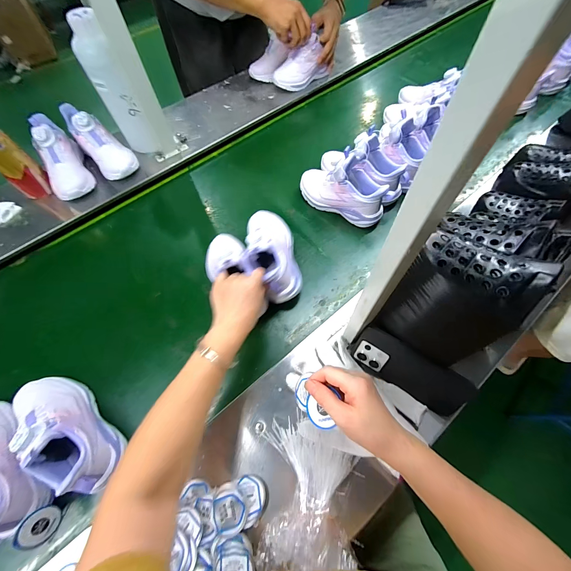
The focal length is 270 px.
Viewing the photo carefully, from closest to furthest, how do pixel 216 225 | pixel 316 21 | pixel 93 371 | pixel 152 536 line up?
pixel 152 536 < pixel 93 371 < pixel 216 225 < pixel 316 21

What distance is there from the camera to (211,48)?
84.8 centimetres

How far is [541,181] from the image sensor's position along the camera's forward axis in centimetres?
50.0

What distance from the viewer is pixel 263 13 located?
0.655m

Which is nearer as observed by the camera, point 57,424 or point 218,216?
point 57,424

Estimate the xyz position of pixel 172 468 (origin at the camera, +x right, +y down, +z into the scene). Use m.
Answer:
(-0.121, 0.197, 0.287)

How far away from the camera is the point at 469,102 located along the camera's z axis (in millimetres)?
119

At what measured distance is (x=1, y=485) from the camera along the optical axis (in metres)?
0.346

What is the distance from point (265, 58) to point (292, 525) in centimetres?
105.8

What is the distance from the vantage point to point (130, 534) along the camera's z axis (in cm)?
23.9

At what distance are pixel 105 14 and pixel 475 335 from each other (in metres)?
0.757

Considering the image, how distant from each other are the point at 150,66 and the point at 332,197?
3.381 feet

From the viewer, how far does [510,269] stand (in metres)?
0.285

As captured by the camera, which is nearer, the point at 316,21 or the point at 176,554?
the point at 176,554

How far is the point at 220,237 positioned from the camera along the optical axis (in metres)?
0.571

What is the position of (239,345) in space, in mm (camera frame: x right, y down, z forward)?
(-65, 85, 378)

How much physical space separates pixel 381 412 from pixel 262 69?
3.062 ft

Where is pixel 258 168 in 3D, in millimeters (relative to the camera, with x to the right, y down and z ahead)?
(-71, -308, 696)

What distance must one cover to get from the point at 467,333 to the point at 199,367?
1.099 feet

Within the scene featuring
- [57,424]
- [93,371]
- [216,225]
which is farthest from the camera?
[216,225]

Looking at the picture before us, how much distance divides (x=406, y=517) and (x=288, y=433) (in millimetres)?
314

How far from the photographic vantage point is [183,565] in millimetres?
326

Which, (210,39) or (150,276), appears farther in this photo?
(210,39)
